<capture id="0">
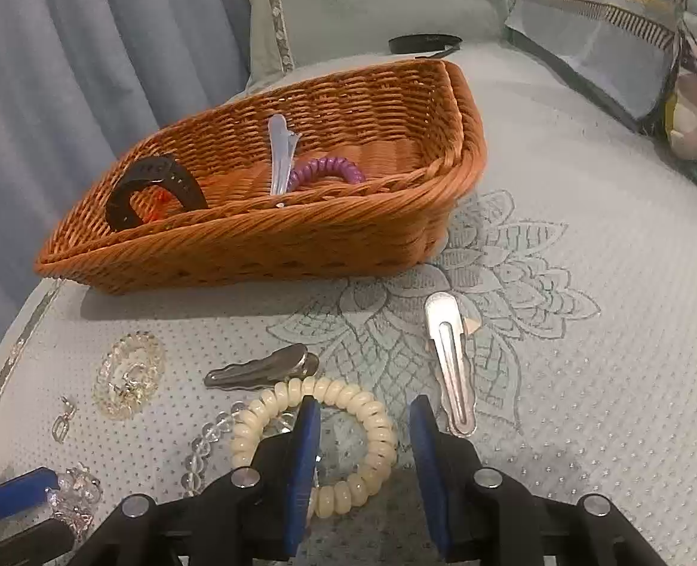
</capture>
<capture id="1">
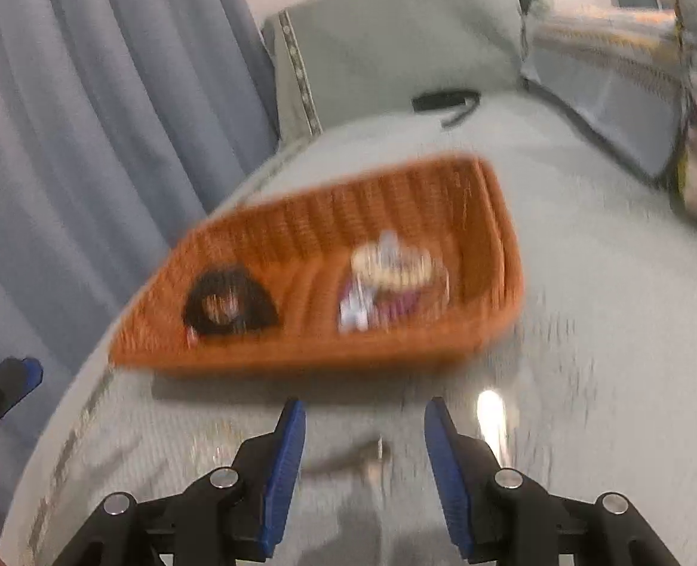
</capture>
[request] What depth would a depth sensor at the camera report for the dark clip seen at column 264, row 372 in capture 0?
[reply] 148 millimeters
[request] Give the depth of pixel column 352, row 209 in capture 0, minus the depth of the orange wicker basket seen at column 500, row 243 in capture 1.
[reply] -58 millimeters
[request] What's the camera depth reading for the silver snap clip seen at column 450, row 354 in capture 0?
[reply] 130 millimeters
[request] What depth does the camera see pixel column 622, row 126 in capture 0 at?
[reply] 290 millimeters
